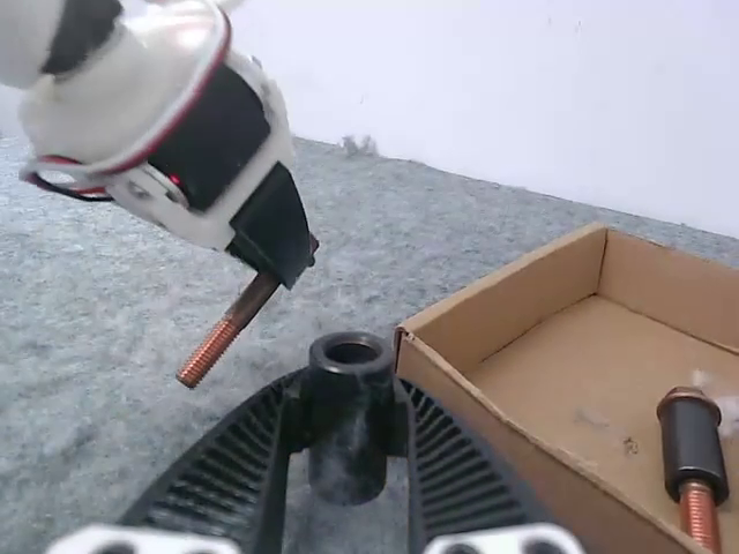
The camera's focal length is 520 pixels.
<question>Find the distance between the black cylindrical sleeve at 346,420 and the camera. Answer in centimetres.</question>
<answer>11.1 cm</answer>
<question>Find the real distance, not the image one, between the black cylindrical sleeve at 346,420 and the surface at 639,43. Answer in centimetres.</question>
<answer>35.3 cm</answer>
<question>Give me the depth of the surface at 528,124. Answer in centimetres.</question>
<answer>41.1 cm</answer>
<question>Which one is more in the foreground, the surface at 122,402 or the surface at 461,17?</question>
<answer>the surface at 122,402</answer>
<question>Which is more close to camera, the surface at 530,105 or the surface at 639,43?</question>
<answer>the surface at 639,43</answer>
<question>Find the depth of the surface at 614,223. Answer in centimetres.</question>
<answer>37.8 cm</answer>
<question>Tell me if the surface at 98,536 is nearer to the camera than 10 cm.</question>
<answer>yes</answer>
